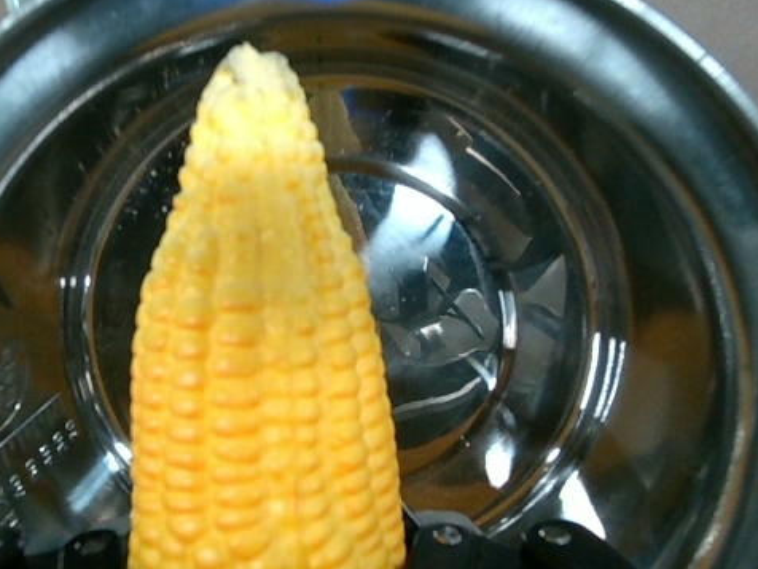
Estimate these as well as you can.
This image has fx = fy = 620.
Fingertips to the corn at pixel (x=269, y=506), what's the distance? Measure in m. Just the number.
0.066
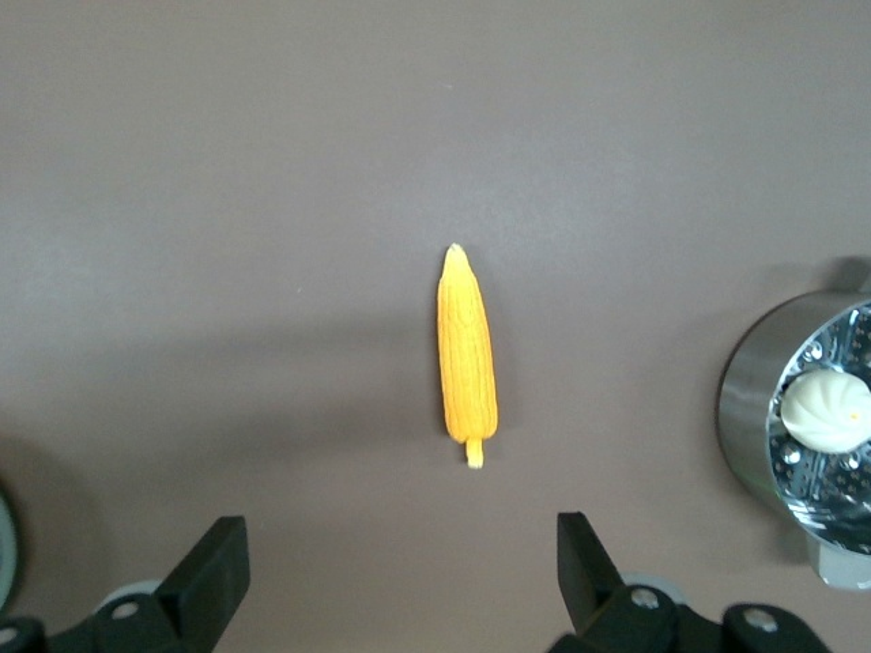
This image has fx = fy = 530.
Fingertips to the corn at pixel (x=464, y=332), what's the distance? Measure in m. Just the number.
0.313
